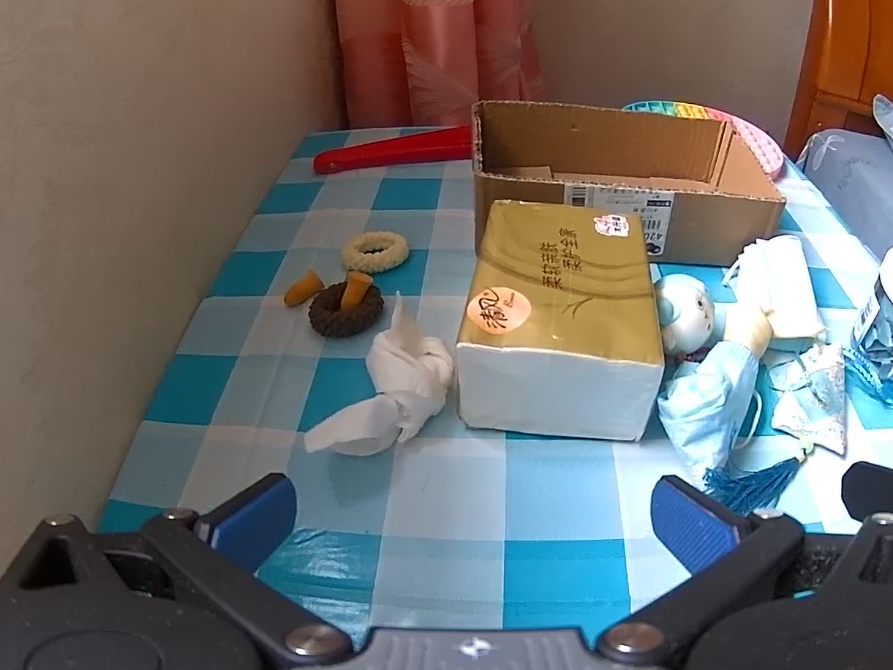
width of the tissue pack at 559,352 ... 9cm
the cardboard box at 636,151 depth ... 45cm
